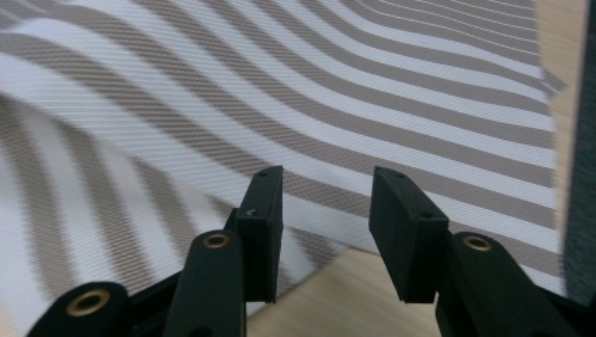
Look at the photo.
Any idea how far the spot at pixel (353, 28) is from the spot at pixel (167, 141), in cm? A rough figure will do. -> 14 centimeters
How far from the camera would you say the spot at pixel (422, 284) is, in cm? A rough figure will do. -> 7 centimeters
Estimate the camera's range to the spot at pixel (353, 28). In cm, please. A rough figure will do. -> 21 centimeters
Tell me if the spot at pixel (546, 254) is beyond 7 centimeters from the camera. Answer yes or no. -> yes
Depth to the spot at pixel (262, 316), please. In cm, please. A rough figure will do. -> 12 centimeters
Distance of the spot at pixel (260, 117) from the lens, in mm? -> 168 millimeters
